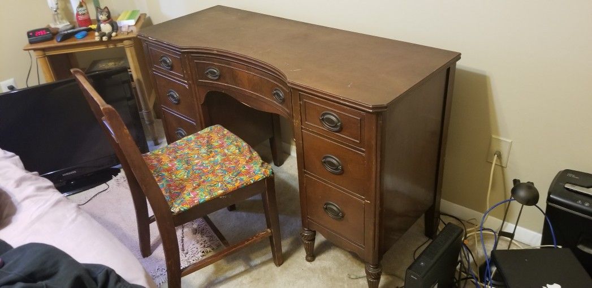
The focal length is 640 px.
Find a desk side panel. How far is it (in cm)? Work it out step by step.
Pixel: (411, 158)
Endpoints: (380, 254), (433, 74)
Size in the image = √((433 - 380)² + (254 - 74)²) = 188 px
Physical size ≈ 63.3 cm
Depth = focal length · physical size / size in the image = 640 · 63.3 / 188 = 215.5 cm
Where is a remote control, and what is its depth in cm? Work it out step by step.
Pixel: (70, 33)
Endpoints: (55, 38), (90, 27)
Size in the image = √((90 - 55)² + (38 - 27)²) = 37 px
Physical size ≈ 17.4 cm
Depth = focal length · physical size / size in the image = 640 · 17.4 / 37 = 301.0 cm
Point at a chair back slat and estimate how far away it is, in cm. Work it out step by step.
Pixel: (124, 147)
Endpoints: (76, 69), (170, 220)
Size in the image = √((170 - 76)² + (220 - 69)²) = 178 px
Physical size ≈ 57.4 cm
Depth = focal length · physical size / size in the image = 640 · 57.4 / 178 = 206.4 cm
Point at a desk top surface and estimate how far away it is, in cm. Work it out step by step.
Pixel: (311, 53)
Endpoints: (142, 29), (453, 63)
Size in the image = √((453 - 142)² + (63 - 29)²) = 313 px
Physical size ≈ 110.5 cm
Depth = focal length · physical size / size in the image = 640 · 110.5 / 313 = 225.9 cm
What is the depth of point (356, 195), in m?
2.11
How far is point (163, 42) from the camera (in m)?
2.50
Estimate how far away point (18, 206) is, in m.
2.07
